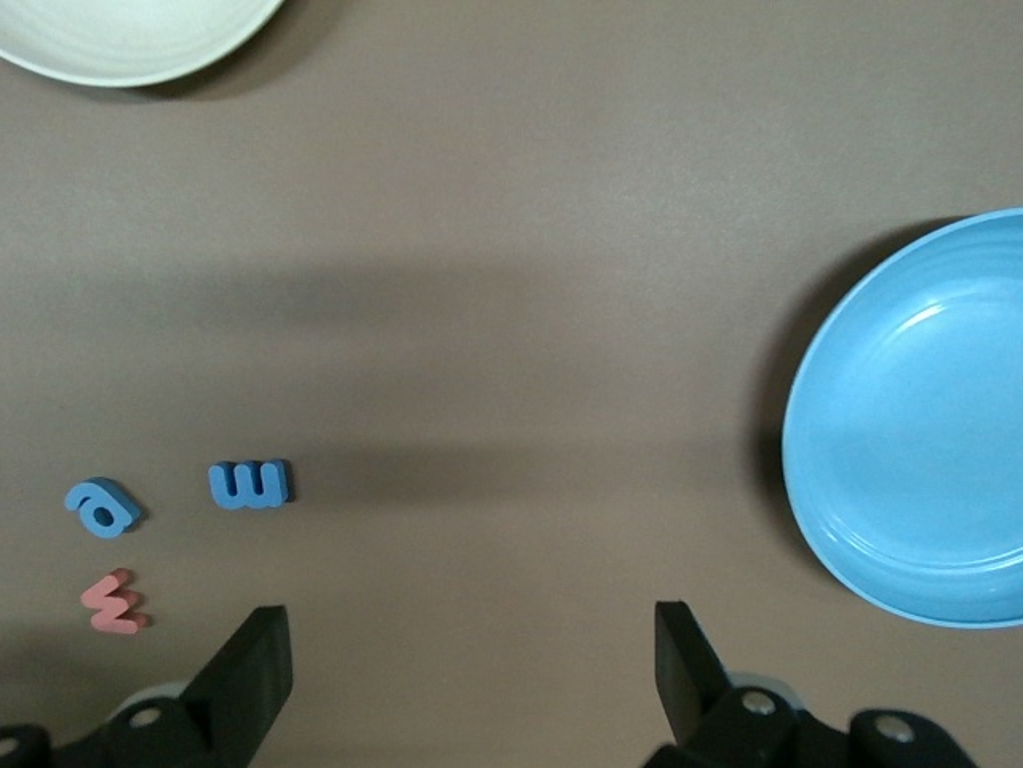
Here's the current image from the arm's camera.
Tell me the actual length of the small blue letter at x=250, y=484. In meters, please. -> 0.040
